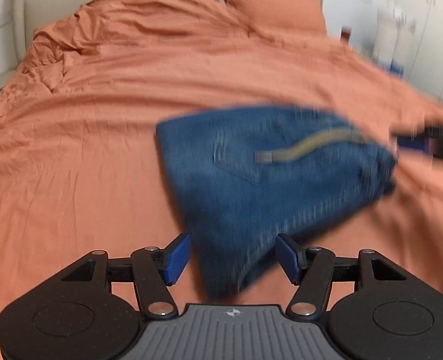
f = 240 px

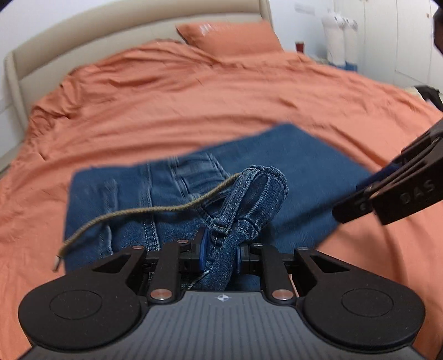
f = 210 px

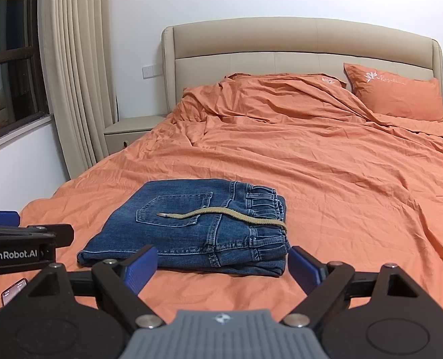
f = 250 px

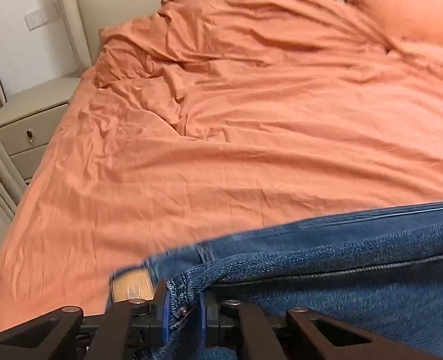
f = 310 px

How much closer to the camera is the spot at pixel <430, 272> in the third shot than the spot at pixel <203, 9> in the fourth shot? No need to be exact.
24 inches
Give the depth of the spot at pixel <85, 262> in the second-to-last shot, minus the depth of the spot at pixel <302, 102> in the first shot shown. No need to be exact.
-5 inches
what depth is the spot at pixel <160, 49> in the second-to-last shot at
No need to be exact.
62 inches
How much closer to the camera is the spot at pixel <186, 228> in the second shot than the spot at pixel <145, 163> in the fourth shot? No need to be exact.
13 inches
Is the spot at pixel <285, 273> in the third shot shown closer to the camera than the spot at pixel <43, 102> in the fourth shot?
yes
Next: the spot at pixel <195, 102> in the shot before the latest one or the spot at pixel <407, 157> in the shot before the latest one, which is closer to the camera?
the spot at pixel <407, 157> in the shot before the latest one
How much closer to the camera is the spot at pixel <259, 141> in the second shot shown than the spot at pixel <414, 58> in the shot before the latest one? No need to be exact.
31 inches
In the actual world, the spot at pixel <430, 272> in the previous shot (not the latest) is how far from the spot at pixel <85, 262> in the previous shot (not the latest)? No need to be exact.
22 inches
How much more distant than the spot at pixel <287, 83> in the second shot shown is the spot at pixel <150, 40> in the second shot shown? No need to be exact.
13 inches
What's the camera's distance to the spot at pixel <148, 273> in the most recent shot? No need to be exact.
13 inches
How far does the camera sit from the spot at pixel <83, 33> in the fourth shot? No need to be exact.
43 inches
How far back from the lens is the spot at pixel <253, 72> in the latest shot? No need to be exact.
30 inches
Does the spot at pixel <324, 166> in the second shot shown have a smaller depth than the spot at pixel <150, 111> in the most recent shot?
yes
